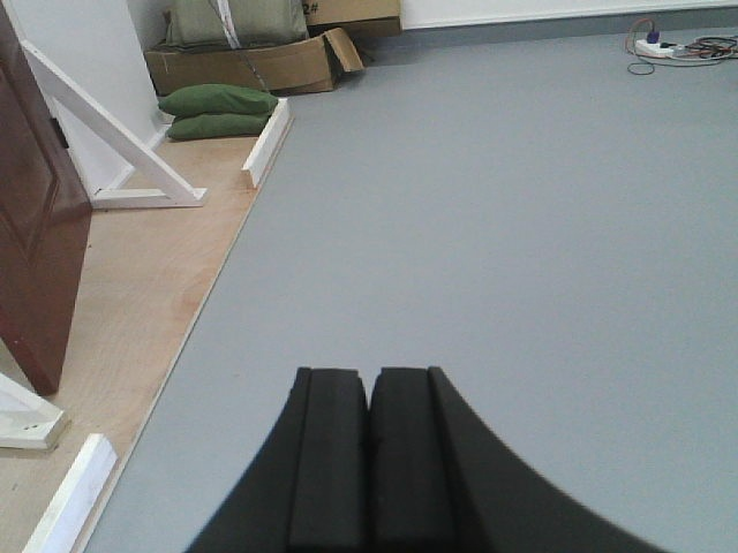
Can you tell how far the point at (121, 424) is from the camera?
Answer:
126.1 centimetres
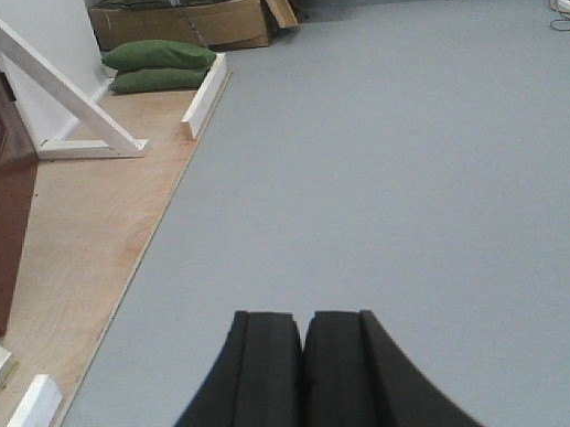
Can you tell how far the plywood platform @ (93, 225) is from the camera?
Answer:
171.5 centimetres
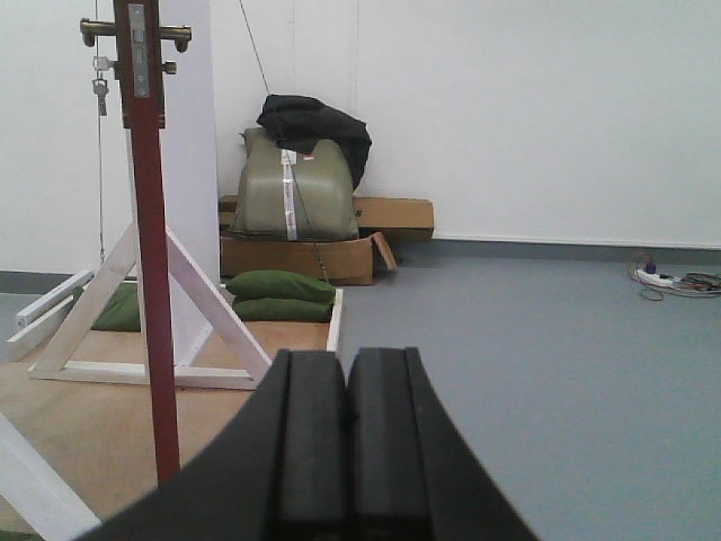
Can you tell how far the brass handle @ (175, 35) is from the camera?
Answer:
88.9 centimetres
